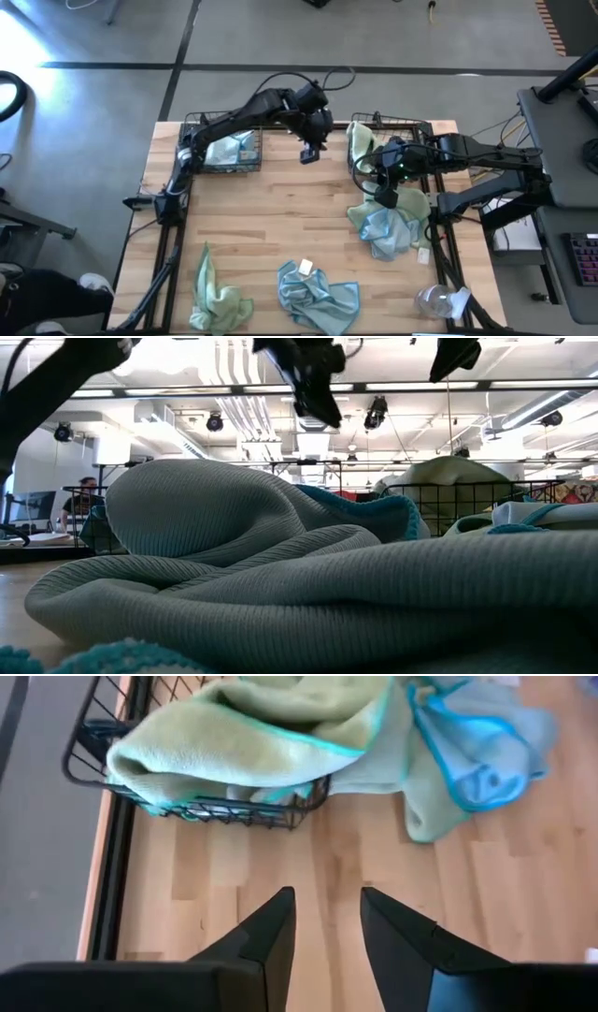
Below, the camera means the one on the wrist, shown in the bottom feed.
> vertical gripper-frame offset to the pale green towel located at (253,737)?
up 5.6 centimetres
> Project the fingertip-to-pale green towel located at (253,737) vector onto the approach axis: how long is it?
about 14.6 centimetres
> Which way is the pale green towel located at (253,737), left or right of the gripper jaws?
left
